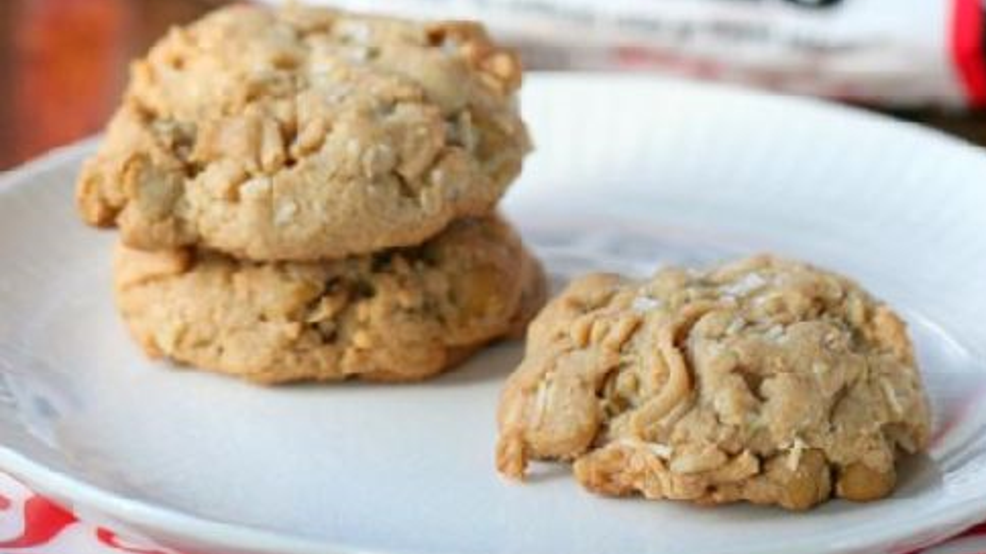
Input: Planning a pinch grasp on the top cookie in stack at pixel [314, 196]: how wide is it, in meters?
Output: 0.064 m
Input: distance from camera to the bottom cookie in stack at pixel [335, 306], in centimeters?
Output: 45.6 cm
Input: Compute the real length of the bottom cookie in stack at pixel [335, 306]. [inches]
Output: 2.5 in
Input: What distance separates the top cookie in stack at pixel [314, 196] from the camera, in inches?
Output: 17.2 in
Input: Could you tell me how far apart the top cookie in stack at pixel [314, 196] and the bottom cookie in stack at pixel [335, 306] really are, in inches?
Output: 1.0 in
